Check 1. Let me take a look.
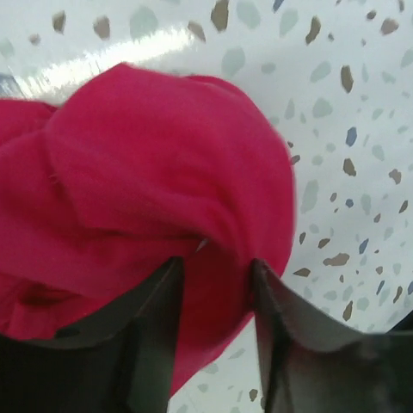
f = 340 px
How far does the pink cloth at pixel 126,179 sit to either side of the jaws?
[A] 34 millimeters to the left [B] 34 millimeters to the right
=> A
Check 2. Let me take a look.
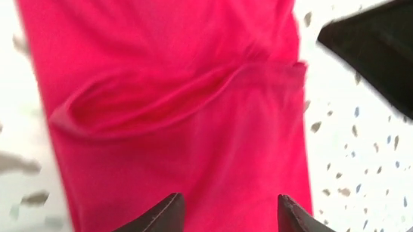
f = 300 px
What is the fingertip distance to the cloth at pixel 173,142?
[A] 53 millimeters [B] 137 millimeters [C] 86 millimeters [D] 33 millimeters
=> C
